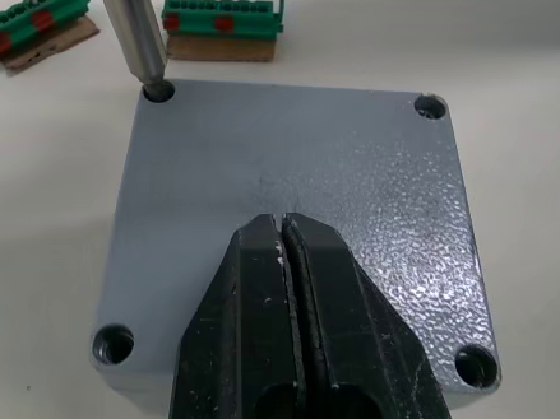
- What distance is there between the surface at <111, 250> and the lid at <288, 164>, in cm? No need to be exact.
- Roughly 4 cm in a straight line.
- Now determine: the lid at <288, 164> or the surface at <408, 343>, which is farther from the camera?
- That would be the lid at <288, 164>.
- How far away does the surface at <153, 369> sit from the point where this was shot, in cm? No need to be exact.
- Looks like 8 cm.
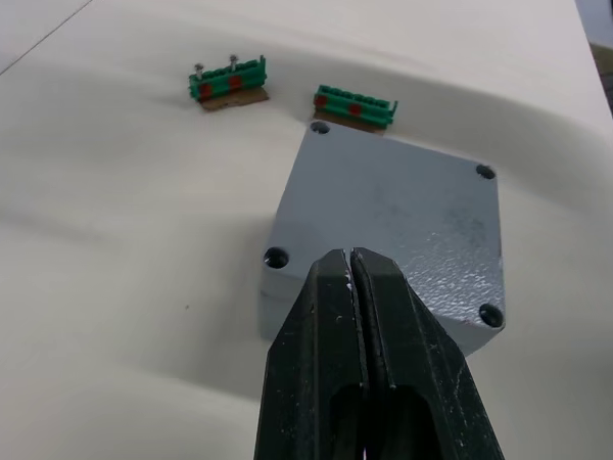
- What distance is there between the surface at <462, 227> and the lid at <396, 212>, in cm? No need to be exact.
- Roughly 2 cm in a straight line.
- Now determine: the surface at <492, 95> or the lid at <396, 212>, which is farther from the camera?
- That would be the surface at <492, 95>.
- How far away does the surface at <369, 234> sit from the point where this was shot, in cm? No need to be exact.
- Looks like 13 cm.
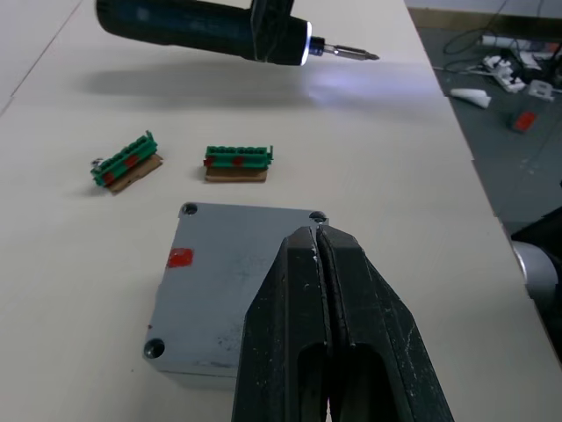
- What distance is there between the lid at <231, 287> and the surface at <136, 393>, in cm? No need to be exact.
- Roughly 7 cm in a straight line.
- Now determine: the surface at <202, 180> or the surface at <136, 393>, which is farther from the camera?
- That would be the surface at <202, 180>.
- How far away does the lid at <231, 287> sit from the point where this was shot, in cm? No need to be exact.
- Looks like 14 cm.
